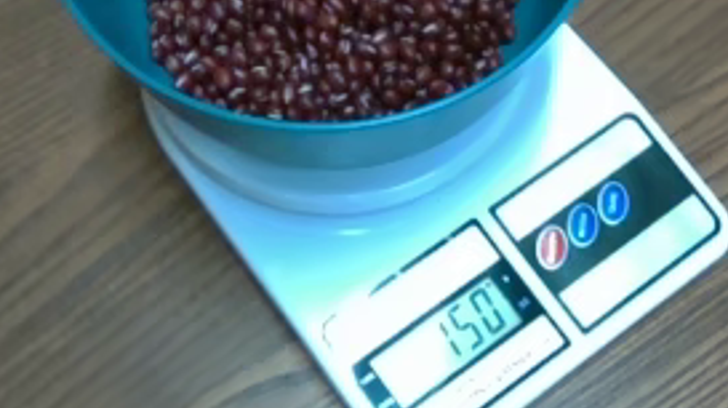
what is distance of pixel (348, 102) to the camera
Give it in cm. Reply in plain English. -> The distance from the camera to pixel (348, 102) is 29.3cm.
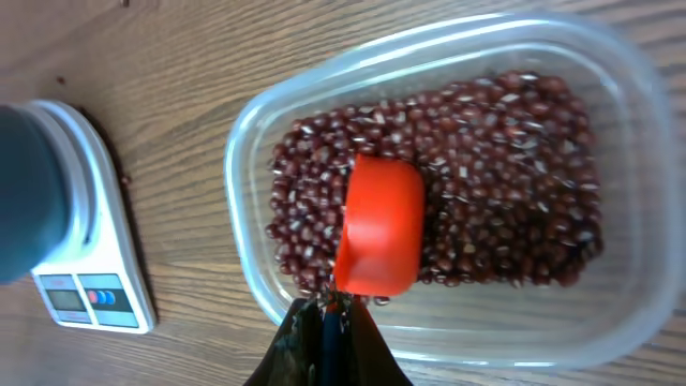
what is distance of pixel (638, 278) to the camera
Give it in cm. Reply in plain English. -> The distance from the camera to pixel (638, 278) is 15.8cm.
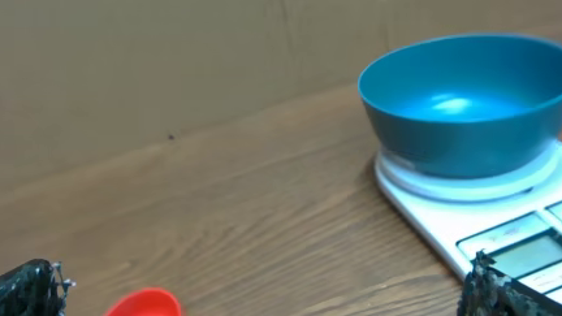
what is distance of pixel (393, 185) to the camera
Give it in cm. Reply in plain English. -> The distance from the camera to pixel (393, 185) is 36.8cm.
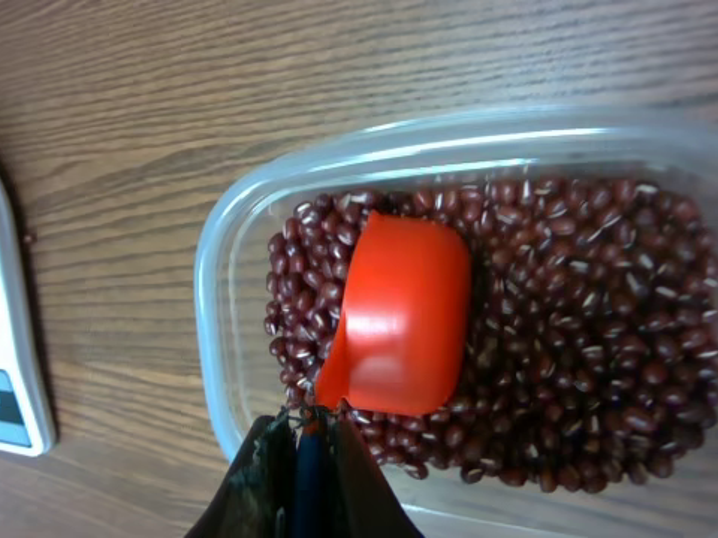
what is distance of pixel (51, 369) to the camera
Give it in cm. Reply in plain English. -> The distance from the camera to pixel (51, 369) is 29.1cm.
